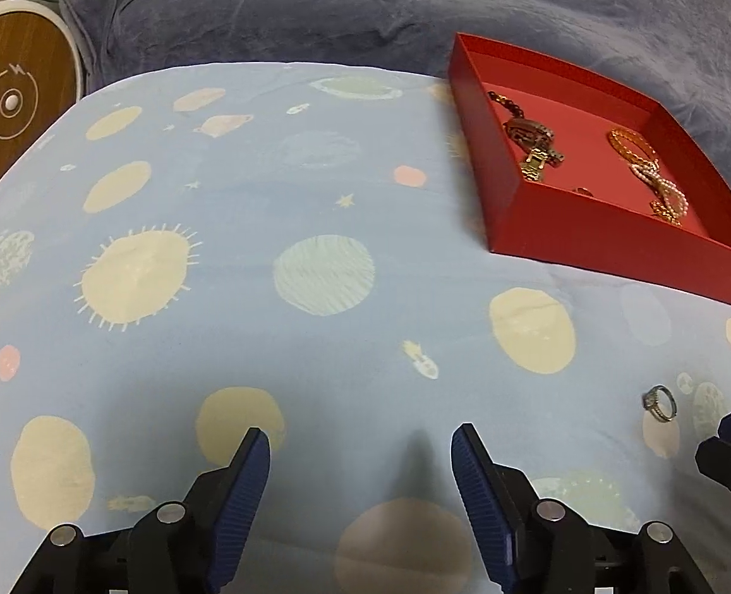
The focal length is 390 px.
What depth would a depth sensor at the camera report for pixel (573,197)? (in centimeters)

15.8 centimetres.

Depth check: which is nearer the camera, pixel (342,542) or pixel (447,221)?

Pixel (342,542).

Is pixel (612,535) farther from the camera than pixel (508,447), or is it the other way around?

Pixel (508,447).

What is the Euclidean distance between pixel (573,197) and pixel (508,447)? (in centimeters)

11.4 centimetres.

